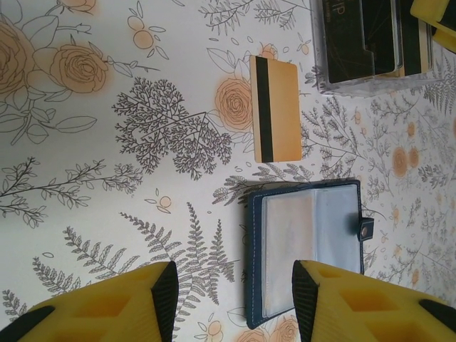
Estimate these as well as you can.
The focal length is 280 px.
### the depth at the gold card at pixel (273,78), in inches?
I'd estimate 9.1 inches.

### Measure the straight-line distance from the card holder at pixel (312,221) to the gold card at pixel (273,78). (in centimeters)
They're about 12.8 centimeters apart.

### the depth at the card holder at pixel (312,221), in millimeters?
Roughly 244 millimeters from the viewpoint.

